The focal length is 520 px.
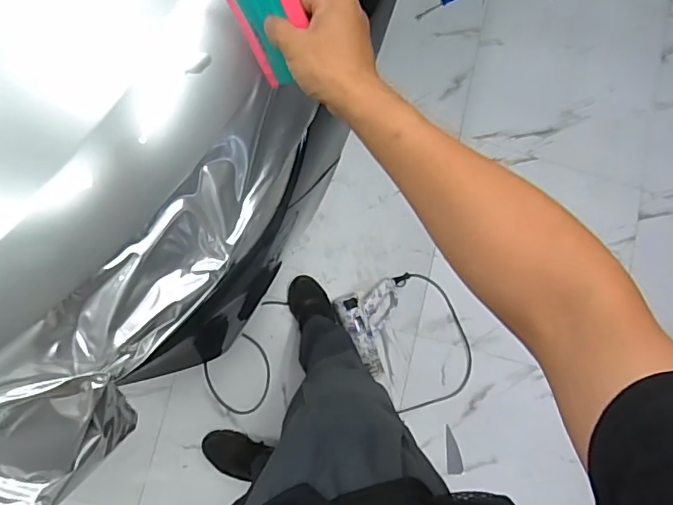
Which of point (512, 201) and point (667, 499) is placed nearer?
point (667, 499)

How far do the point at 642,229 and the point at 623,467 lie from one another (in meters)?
1.598

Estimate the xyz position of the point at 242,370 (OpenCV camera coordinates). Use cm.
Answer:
(-25.2, 31.3, 137.2)

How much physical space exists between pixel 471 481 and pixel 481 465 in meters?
0.050

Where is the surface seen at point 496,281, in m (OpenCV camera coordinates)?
(0.112, 0.021, 0.375)

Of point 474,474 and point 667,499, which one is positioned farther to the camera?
point 474,474

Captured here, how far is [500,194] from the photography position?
367 mm

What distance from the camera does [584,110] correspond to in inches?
59.76

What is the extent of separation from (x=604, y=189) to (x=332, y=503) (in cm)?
138.1

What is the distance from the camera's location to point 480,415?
1.468 m

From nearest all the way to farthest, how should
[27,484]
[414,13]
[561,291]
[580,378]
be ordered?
1. [580,378]
2. [561,291]
3. [27,484]
4. [414,13]

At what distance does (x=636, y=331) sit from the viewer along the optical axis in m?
0.306

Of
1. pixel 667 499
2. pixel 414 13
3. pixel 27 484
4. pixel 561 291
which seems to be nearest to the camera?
pixel 667 499

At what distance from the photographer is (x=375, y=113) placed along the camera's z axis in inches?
16.50

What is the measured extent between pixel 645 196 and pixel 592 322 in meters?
1.527

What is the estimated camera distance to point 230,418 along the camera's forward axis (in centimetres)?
134.6

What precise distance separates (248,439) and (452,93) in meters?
1.147

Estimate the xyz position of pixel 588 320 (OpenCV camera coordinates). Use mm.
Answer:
(148, 40, 317)

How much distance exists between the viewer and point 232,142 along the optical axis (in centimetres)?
54.9

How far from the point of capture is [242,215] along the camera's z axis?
59.1 centimetres

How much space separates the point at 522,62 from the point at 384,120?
1279mm

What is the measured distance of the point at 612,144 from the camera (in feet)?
5.090
